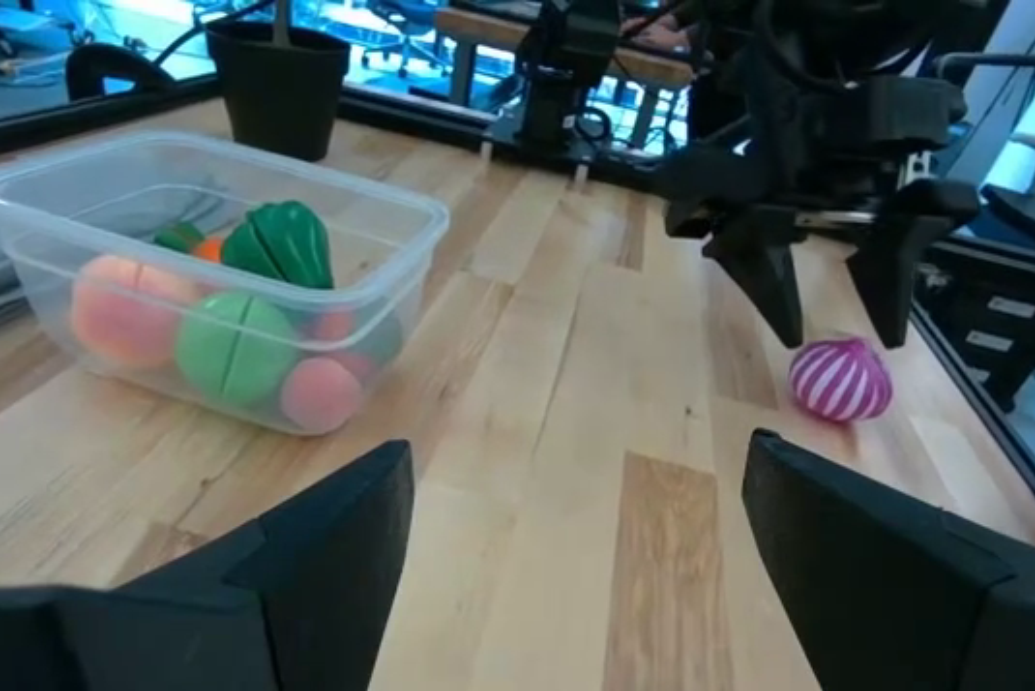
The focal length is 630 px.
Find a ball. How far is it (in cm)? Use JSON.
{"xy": [840, 378], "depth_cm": 35.6}
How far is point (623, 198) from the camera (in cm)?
65.7
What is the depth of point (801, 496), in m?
0.086
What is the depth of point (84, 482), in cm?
24.1
